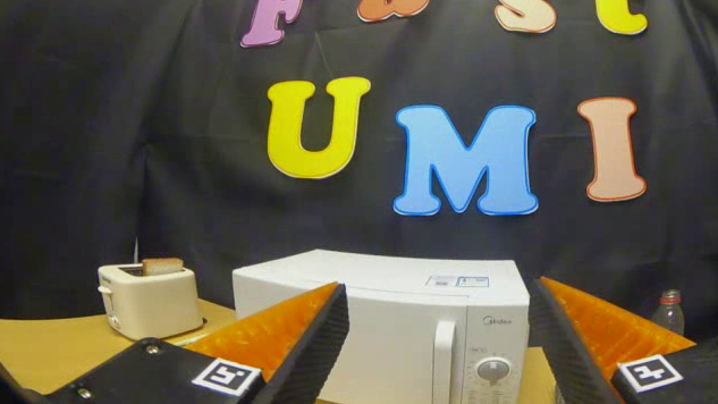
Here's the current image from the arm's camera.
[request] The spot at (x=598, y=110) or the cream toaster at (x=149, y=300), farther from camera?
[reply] The spot at (x=598, y=110), I'd say.
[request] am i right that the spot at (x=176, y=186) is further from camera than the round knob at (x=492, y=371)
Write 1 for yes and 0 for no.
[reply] 1
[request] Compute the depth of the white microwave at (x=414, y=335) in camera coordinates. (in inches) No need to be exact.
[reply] About 17 in from the camera.
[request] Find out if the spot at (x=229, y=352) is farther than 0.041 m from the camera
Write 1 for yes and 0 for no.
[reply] 1
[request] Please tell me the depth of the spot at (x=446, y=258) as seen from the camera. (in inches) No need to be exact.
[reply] Roughly 33 in.
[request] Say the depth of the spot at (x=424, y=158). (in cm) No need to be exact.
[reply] Maybe 88 cm.
